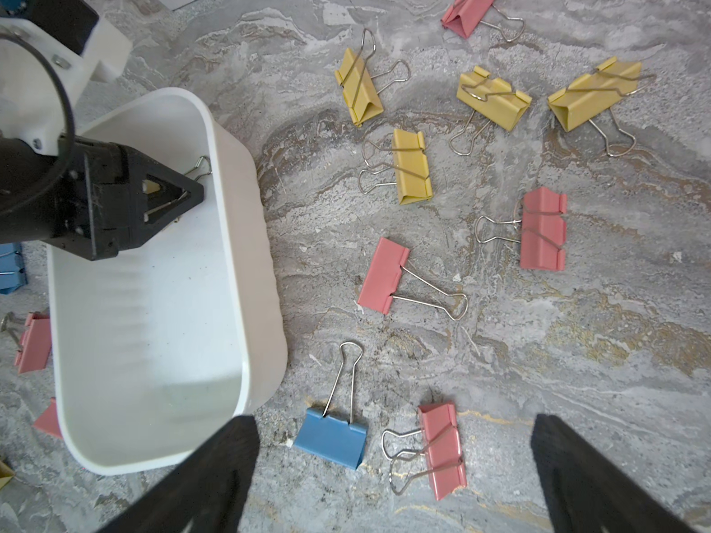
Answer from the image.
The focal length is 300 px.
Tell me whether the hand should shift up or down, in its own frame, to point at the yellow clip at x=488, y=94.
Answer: up
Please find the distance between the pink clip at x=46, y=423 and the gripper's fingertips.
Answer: roughly 392 mm
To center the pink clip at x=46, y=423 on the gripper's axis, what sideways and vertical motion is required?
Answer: left by 331 mm, then down by 169 mm
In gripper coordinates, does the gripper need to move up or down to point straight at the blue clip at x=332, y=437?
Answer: down
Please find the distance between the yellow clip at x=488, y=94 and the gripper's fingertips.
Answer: roughly 201 mm
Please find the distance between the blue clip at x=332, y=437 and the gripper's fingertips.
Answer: roughly 160 mm
